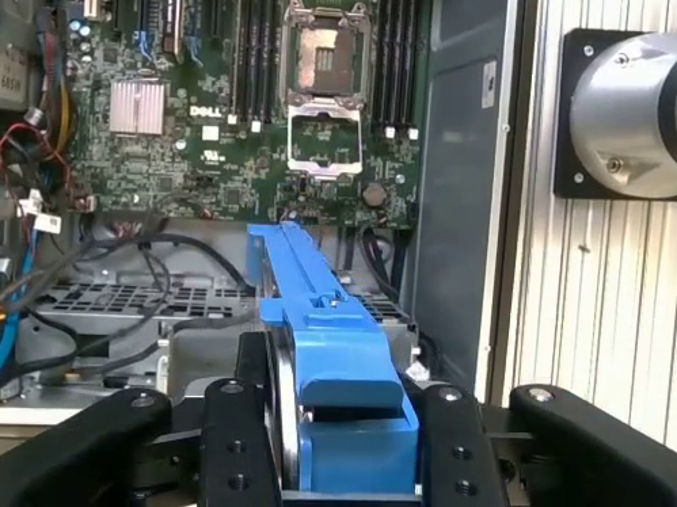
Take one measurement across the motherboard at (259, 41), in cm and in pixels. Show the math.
Physical size ~ 31.1 cm
Edges: (68, 32), (427, 50)
Size in pixels = sqrt((427 - 68)**2 + (50 - 32)**2) = 359 px
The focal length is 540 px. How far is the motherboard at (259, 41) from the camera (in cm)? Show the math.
Distance from the camera = focal length * physical size / size in pixels = 540 * 31.1 / 359 = 46.8 cm
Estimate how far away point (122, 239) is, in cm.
47.2
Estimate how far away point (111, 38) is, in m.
0.458
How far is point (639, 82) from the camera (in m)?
0.450
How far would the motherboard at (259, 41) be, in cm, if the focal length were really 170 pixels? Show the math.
Distance from the camera = focal length * physical size / size in pixels = 170 * 31.1 / 359 = 14.7 cm
